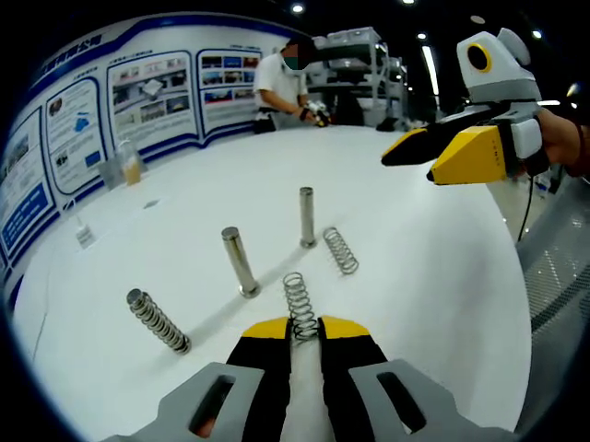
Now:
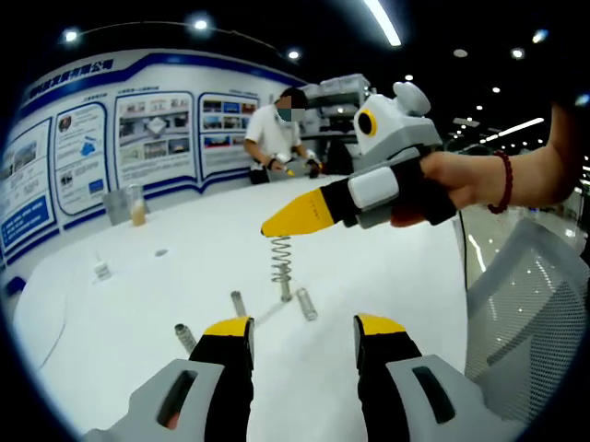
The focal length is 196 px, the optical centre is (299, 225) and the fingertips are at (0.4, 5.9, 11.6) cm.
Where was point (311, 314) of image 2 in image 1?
[349, 264]
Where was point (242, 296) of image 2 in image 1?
[241, 237]
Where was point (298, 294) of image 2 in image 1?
[325, 236]
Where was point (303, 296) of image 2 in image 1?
[334, 240]
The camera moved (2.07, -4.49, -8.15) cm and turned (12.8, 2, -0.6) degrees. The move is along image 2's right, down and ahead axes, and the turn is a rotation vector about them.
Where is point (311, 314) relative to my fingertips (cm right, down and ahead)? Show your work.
In image 1: (349, 264)
Lens distortion: small
Without the rotation = (349, 264) rotated by (-12.8, -2, 0.6) degrees = (344, 312)
Shift in x = 344 - 311 = 33 px
Pixels from centre = 344 - 299 = 45 px
Depth = (focal length * move right - pixels from centre * move ahead) / shift = (196 * 2.07 - 45 * (-8.15)) / 33 = (405.72 - (-366.75)) / 33 = 772.47 / 33 = 23.4 cm
Right of the camera ≈ 1.5 cm
Down from the camera ≈ 11.4 cm
Offset = (right, down, depth) - fingertips = (1.5, 11.4, 23.4) - (0.4, 5.9, 11.6) = (1.1, 5.5, 11.8) cm
Between the fingers? no
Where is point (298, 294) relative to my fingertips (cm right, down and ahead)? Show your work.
In image 1: (325, 236)
Lens distortion: small
Without the rotation = (325, 236) rotated by (-12.8, -2, 0.6) degrees = (319, 281)
Shift in x = 319 - 298 = 21 px
Pixels from centre = 319 - 299 = 20 px
Depth = (focal length * move right - pixels from centre * move ahead) / shift = (196 * 2.07 - 20 * (-8.15)) / 21 = (405.72 - (-163)) / 21 = 568.72 / 21 = 27.1 cm
Right of the camera ≈ -0.2 cm
Down from the camera ≈ 9.9 cm
Offset = (right, down, depth) - fingertips = (-0.2, 9.9, 27.1) - (0.4, 5.9, 11.6) = (-0.6, 4.0, 15.5) cm
Between the fingers? no
